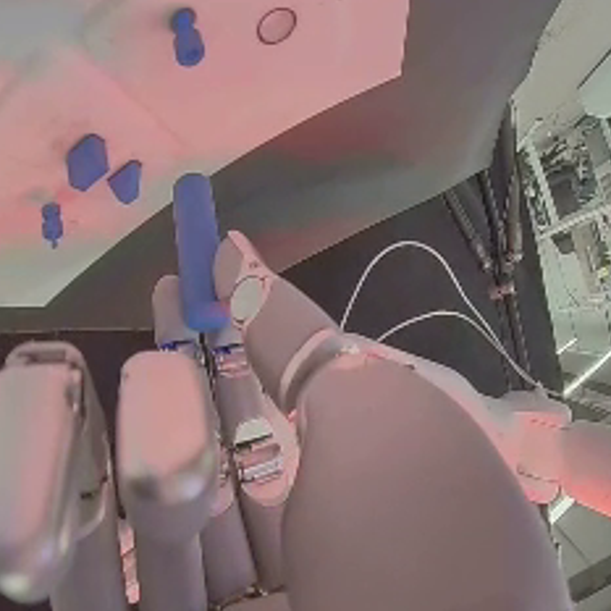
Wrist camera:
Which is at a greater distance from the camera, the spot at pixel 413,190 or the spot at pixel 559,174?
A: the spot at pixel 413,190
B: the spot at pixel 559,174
B
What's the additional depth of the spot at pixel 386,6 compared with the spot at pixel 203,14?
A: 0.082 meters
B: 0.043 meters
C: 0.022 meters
B
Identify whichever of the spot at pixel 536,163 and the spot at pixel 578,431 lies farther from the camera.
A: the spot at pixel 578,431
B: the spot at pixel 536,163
B
